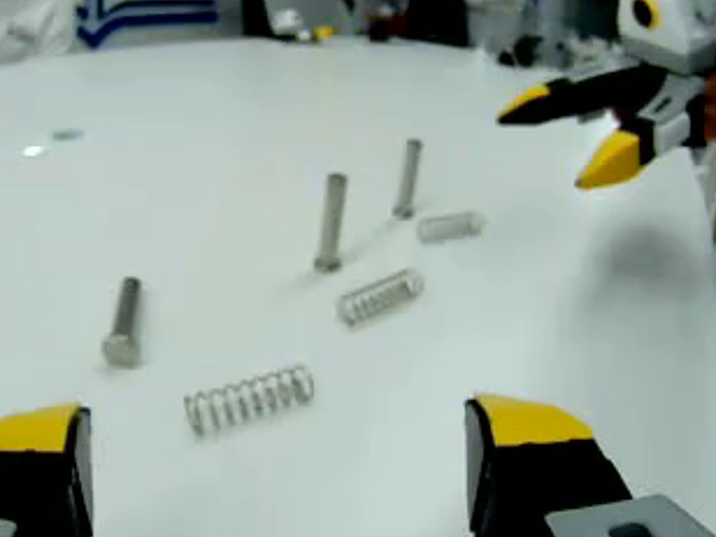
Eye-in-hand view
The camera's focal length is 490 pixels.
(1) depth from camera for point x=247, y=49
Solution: Approximately 110 cm.
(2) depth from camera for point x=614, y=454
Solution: Approximately 19 cm.
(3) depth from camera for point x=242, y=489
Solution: Approximately 16 cm.
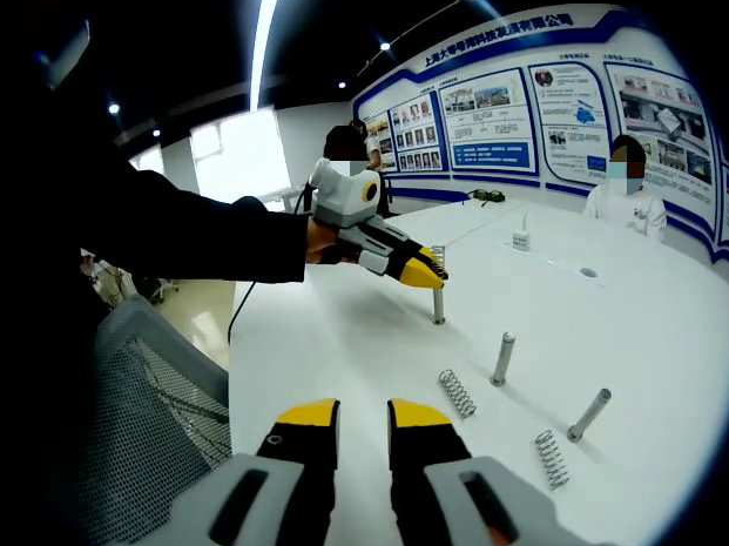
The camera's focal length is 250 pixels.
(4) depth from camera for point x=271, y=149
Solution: Approximately 382 cm.
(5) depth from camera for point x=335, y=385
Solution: Approximately 24 cm.
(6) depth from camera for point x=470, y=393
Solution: Approximately 19 cm.
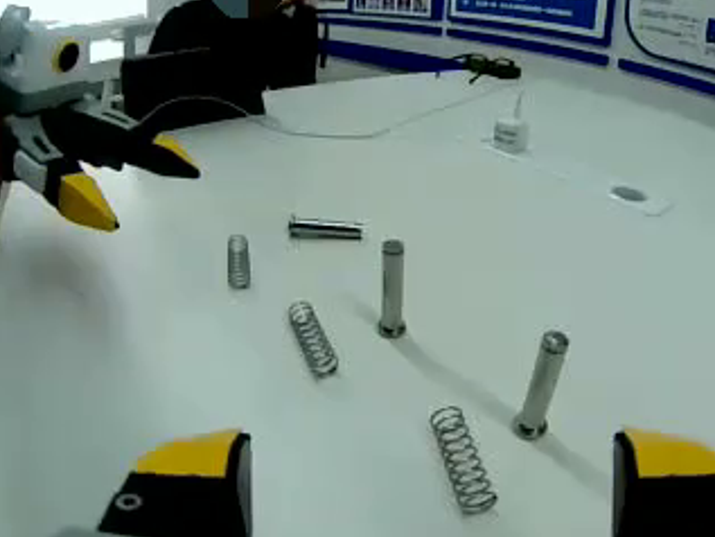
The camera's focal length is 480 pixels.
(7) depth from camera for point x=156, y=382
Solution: Approximately 24 cm.
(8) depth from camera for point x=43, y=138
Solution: Approximately 27 cm.
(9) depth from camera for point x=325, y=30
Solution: Approximately 387 cm.
